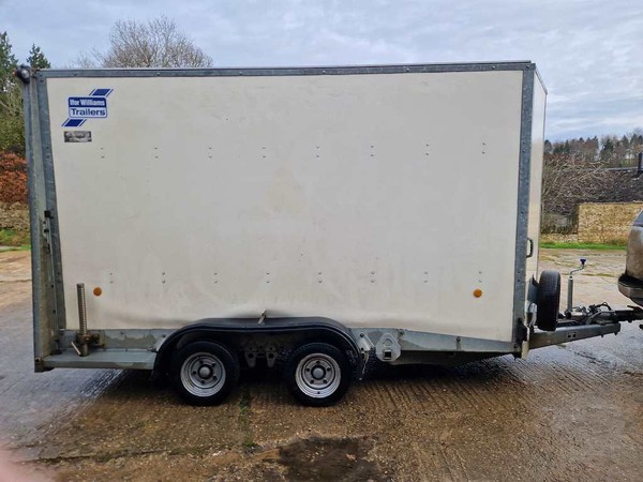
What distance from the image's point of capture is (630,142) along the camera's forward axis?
141ft

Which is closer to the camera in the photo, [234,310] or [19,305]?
[234,310]

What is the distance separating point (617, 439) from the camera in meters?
3.89

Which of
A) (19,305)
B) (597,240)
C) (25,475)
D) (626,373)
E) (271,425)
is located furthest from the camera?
(597,240)

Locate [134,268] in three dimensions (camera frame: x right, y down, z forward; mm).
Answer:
(-1677, 245, 4375)

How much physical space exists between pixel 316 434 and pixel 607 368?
364cm

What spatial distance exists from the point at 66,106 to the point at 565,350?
624 centimetres

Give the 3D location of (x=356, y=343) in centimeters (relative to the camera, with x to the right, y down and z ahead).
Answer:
(31, 92, 438)

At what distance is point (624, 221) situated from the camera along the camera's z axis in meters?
22.8

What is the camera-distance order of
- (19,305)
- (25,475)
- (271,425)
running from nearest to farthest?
(25,475), (271,425), (19,305)

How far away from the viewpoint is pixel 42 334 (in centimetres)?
426

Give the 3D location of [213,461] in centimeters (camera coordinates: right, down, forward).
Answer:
(-79, 161, 357)

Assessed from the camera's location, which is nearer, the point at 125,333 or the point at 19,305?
the point at 125,333

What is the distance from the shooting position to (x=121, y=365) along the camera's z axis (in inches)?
169

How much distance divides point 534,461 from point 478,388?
1.33 meters

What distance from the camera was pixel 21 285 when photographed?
11297mm

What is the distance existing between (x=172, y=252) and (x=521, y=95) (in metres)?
3.34

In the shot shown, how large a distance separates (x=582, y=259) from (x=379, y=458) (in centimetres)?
404

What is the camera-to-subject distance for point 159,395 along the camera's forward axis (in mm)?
4719

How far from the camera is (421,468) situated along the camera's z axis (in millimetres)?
3484

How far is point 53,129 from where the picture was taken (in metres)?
4.27

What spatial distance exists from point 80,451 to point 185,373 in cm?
100

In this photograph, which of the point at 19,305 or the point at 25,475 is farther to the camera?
the point at 19,305
